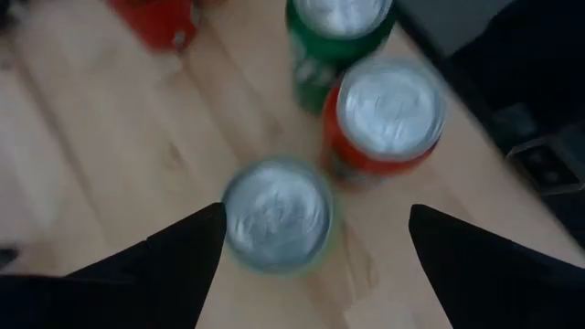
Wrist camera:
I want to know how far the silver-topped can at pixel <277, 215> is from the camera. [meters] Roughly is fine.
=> about 0.14 m
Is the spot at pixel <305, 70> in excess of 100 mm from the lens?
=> yep
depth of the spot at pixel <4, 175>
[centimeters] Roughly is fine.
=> about 27 cm
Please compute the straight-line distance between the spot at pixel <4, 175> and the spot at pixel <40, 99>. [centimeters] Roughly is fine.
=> about 8 cm
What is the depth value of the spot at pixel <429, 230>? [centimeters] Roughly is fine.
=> about 9 cm
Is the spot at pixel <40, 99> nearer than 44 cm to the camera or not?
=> yep
